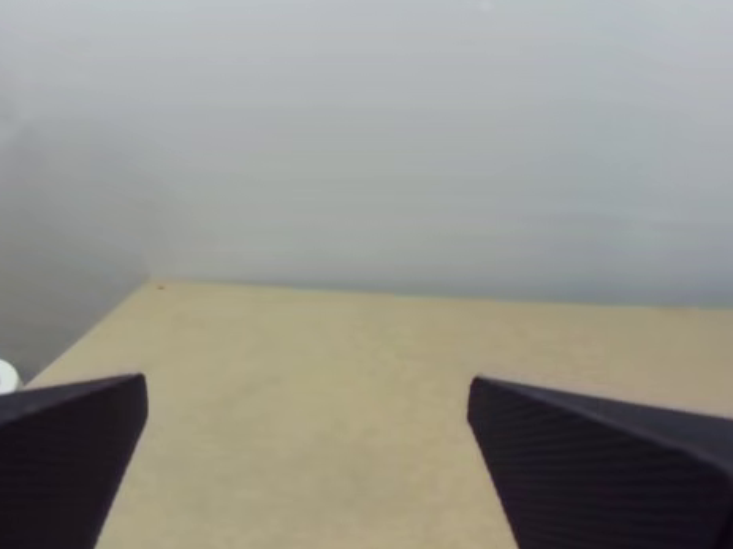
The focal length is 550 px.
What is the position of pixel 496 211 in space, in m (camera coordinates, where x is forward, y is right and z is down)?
(0.576, 0.141, -0.067)

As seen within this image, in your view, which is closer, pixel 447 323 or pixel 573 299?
pixel 447 323

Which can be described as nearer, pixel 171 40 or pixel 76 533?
pixel 76 533

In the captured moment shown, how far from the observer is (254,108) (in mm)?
533

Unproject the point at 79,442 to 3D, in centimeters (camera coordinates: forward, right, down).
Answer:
(7.5, -4.4, 2.7)

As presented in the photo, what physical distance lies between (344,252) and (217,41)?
10.26 inches

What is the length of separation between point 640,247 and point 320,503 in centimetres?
49.3

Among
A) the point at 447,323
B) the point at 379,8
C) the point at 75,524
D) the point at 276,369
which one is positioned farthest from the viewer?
the point at 379,8

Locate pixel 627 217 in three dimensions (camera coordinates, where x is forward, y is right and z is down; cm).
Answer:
(57.9, 30.3, -6.2)

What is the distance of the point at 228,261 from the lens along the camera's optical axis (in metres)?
0.59

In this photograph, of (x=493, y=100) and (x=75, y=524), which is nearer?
(x=75, y=524)

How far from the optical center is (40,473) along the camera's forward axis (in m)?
0.06

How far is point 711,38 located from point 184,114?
0.61 metres

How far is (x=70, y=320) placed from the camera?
2.014 feet

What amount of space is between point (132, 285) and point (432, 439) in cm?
42.4

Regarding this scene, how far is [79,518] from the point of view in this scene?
0.07 m

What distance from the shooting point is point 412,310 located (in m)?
0.47

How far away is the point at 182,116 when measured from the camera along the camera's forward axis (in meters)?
0.53

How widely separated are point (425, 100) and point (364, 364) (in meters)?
0.29

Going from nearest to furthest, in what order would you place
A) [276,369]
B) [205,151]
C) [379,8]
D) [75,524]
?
[75,524]
[276,369]
[379,8]
[205,151]

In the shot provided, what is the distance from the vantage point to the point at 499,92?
1.746ft

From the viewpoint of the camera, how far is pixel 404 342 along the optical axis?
420 mm

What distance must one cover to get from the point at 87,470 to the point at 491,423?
0.07m
